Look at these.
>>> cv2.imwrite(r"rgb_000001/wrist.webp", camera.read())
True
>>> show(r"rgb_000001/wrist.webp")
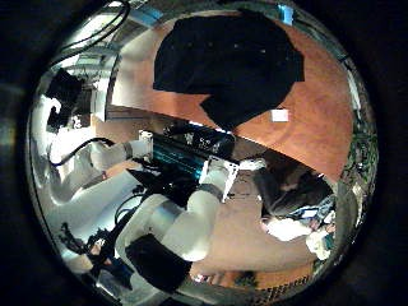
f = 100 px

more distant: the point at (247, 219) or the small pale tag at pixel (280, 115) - The point at (247, 219)
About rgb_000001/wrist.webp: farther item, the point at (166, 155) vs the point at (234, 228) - The point at (234, 228)
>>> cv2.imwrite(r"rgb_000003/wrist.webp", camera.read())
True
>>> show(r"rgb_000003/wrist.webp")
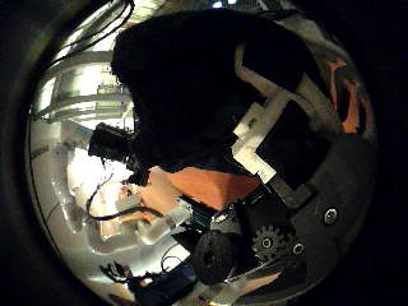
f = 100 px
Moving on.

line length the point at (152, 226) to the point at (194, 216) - 25.5 cm
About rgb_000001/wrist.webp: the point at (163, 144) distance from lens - 49.2 cm
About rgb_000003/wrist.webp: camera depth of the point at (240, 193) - 26.6 cm
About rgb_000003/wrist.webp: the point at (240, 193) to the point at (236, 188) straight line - 2.0 cm
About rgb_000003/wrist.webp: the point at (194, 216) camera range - 52.5 cm
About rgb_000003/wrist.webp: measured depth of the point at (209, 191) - 34.5 cm
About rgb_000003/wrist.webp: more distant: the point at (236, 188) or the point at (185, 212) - The point at (185, 212)
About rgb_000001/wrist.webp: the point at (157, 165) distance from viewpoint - 55.1 cm
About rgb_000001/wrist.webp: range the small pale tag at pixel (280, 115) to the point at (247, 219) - 154.6 cm
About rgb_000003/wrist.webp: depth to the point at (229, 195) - 29.3 cm
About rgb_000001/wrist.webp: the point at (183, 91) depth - 31.7 cm
